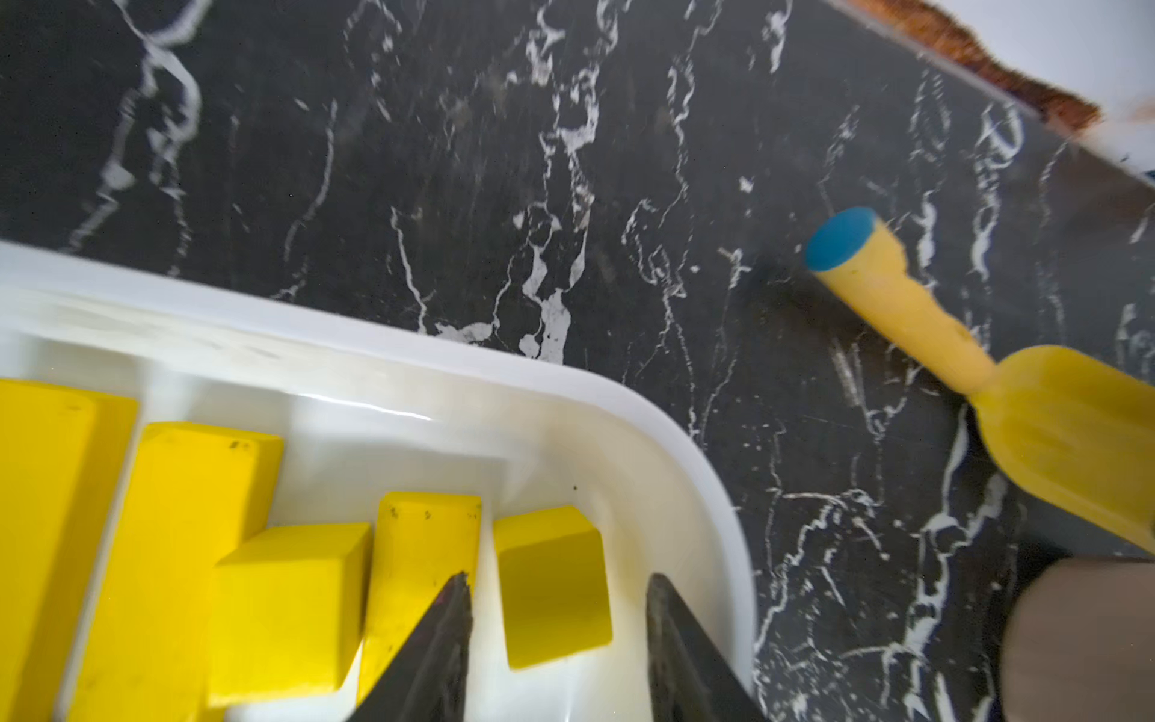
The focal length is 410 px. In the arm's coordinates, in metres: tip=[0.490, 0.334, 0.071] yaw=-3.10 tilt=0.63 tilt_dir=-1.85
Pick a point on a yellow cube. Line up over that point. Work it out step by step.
Yellow cube: at (548, 588)
Where the gripper would land: (551, 573)
Offset right in the image ≈ -0.001 m
Offset up in the image ≈ -0.003 m
Image right, in the arm's axes = (cos(yaw), sin(yaw)) = (cos(-3.10), sin(-3.10)) = (-0.999, -0.042)
Image up, in the arm's axes = (-sin(yaw), cos(yaw)) = (0.042, -0.999)
Move = offset right × image right + offset up × image up = -0.001 × (-0.999, -0.042) + (-0.003) × (0.042, -0.999) = (0.001, 0.003) m
Target = tip + move = (0.490, 0.334) + (0.001, 0.003) = (0.491, 0.337) m
Length of the move = √(0.001² + 0.003²) = 0.003 m
Lined up before the move (within 0.02 m)? 0.003 < 0.02, so yes
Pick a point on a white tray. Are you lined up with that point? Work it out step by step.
White tray: at (675, 437)
Where the gripper would land: (551, 573)
Offset right in the image ≈ 0.020 m
Offset up in the image ≈ 0.035 m
Image right, in the arm's axes = (cos(yaw), sin(yaw)) = (cos(-3.10), sin(-3.10)) = (-0.999, -0.042)
Image up, in the arm's axes = (-sin(yaw), cos(yaw)) = (0.042, -0.999)
Move = offset right × image right + offset up × image up = 0.020 × (-0.999, -0.042) + 0.035 × (0.042, -0.999) = (-0.019, -0.036) m
Target = tip + move = (0.490, 0.334) + (-0.019, -0.036) = (0.471, 0.298) m
Length of the move = √((-0.019)² + (-0.036)²) = 0.041 m
Lined up (within 0.02 m)? 0.041 ≥ 0.02, so no
